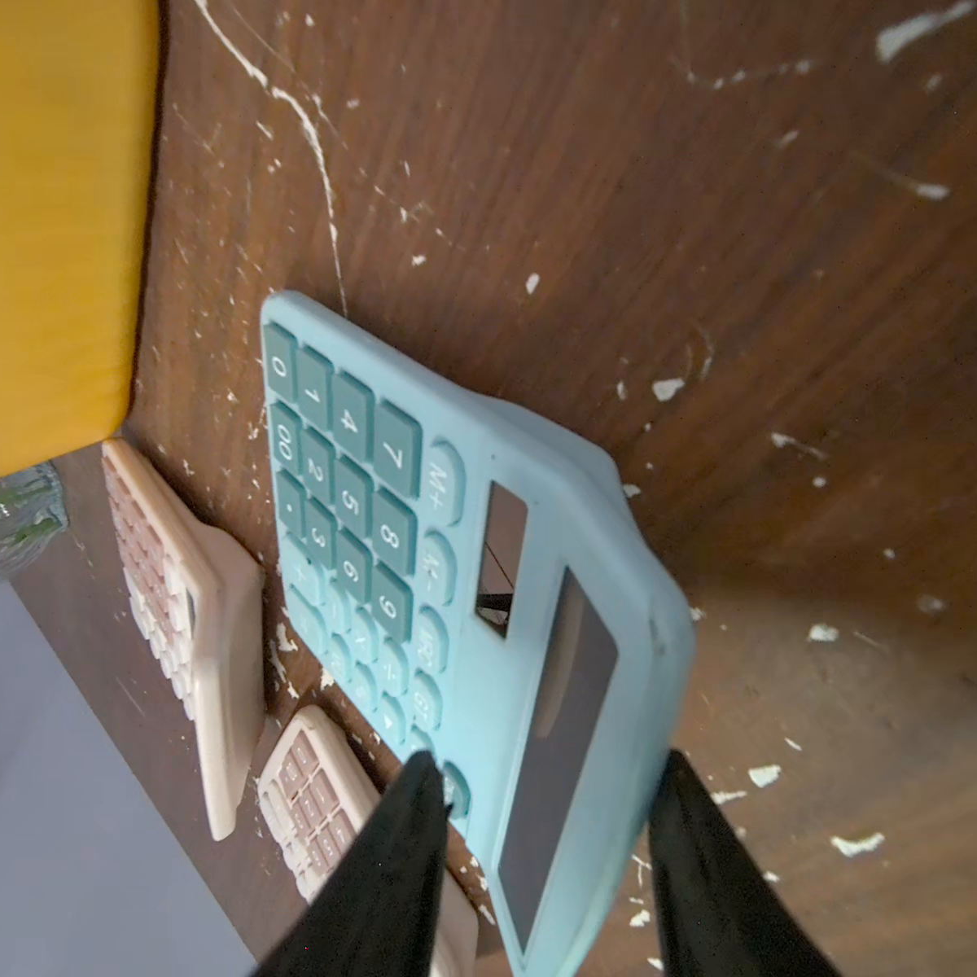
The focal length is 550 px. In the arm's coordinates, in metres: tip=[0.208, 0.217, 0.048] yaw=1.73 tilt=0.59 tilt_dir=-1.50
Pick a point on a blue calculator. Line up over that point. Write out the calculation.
Blue calculator: at (490, 608)
Going straight down, the gripper lands at: (645, 643)
Offset right in the picture ≈ -0.021 m
Offset up in the picture ≈ 0.019 m
Picture right, in the arm's axes = (cos(yaw), sin(yaw)) = (cos(1.73), sin(1.73)) = (-0.159, 0.987)
Picture up, in the arm's axes = (-sin(yaw), cos(yaw)) = (-0.987, -0.159)
Move = offset right · picture right + offset up · picture up = -0.021 · (-0.159, 0.987) + 0.019 · (-0.987, -0.159) = (-0.015, -0.024) m
Goal = tip + move = (0.208, 0.217) + (-0.015, -0.024) = (0.193, 0.193) m
Distance to move = √((-0.015)² + (-0.024)²) = 0.028 m
Lined up already (within 0.02 m)? 0.028 ≥ 0.02, so no
